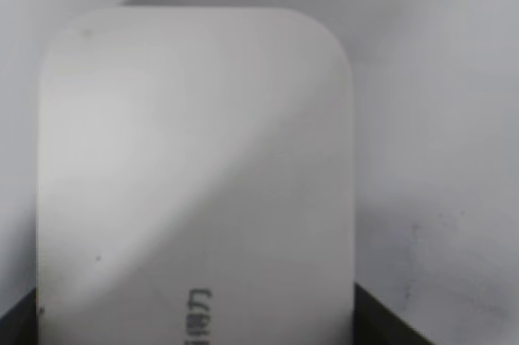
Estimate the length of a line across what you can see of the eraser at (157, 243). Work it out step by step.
True size ≈ 6.1 cm
Endpoints: (37, 243), (353, 243)
Size in the image = 353 - 37 = 316 px
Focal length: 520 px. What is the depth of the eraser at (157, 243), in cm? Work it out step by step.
Distance from the camera = focal length · true size / size in the image = 520 · 6.1 / 316 = 10.0 cm
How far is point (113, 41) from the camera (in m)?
0.099
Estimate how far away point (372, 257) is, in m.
0.142
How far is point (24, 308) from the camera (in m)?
0.103
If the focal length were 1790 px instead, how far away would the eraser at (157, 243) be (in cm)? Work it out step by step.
Distance from the camera = focal length · true size / size in the image = 1790 · 6.1 / 316 = 34.6 cm
